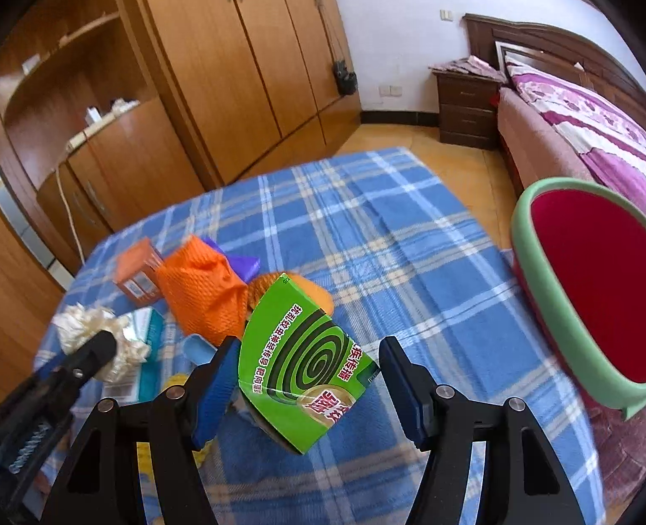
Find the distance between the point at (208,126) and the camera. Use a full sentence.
The point at (208,126) appears at a camera distance of 69.4 centimeters.
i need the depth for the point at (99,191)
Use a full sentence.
The point at (99,191) lies at roughly 53.0 centimeters from the camera.
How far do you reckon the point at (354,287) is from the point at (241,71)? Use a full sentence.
From the point at (354,287) to the point at (241,71) it is 96.6 centimeters.
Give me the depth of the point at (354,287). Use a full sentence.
The camera sees the point at (354,287) at a depth of 18.7 centimeters.
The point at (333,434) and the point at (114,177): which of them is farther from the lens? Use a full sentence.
Depth comparison of the point at (333,434) and the point at (114,177): the farther is the point at (114,177).
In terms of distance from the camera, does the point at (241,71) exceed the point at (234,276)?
yes
